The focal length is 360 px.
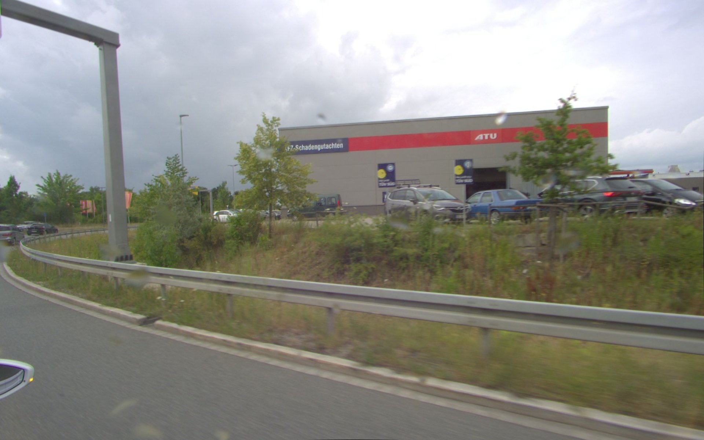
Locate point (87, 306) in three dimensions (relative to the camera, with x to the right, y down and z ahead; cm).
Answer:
(-528, 153, 718)

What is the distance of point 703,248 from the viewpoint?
970 centimetres

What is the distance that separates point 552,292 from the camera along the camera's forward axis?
9030mm

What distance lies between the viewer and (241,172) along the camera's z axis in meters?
14.0

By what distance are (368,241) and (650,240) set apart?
7821mm

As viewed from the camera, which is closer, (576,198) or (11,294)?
(11,294)

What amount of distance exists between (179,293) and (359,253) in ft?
17.2

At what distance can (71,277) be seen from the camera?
9.76 metres

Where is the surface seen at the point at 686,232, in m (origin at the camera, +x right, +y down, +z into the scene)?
(9.59, 0.15, 10.34)

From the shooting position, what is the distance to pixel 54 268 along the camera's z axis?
11555 millimetres

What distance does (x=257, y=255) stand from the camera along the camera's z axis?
48.2ft

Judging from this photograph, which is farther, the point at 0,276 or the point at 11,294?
the point at 0,276

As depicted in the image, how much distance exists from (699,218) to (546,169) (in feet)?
16.1

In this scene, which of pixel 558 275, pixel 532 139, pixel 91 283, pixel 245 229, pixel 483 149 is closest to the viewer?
pixel 91 283

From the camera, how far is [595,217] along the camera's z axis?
11520 millimetres

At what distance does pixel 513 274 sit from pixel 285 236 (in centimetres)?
974

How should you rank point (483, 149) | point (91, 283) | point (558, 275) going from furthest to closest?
point (483, 149)
point (558, 275)
point (91, 283)

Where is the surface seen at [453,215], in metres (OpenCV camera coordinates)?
(3.63, -0.41, 12.92)

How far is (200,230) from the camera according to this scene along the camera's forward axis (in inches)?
703

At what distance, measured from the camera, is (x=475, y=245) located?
11.1 meters

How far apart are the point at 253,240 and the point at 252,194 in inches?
139

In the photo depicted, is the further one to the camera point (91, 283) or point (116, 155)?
point (116, 155)

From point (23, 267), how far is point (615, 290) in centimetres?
1904
